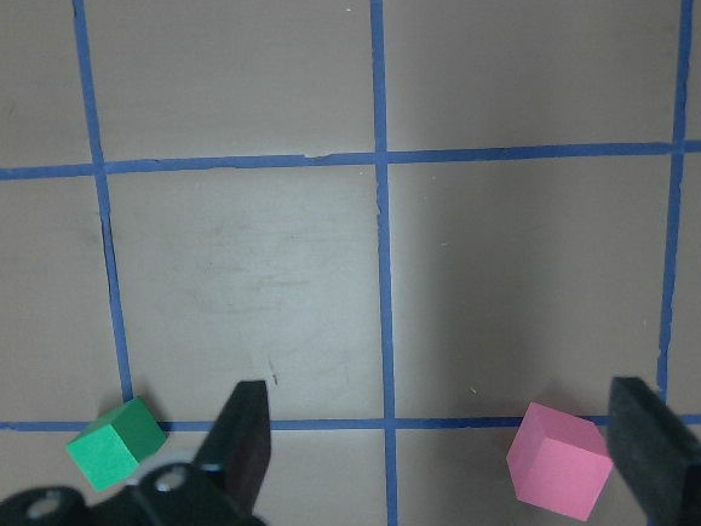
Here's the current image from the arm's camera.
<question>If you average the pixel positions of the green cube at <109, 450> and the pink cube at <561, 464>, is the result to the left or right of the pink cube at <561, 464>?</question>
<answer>Left</answer>
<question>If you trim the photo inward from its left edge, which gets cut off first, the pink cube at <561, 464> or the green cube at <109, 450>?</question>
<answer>The green cube</answer>
